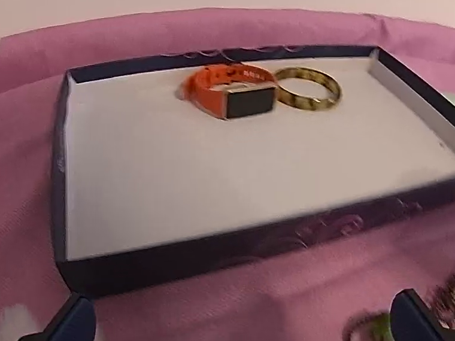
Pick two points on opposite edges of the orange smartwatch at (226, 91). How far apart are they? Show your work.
Physical size ≈ 7.5 cm
Edge pixels: (179, 94), (277, 88)
Size in pixels = sqrt((277 - 179)^2 + (94 - 88)^2) = 98 px
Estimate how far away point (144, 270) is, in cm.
15.4
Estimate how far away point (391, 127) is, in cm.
28.2
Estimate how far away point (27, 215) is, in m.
0.19
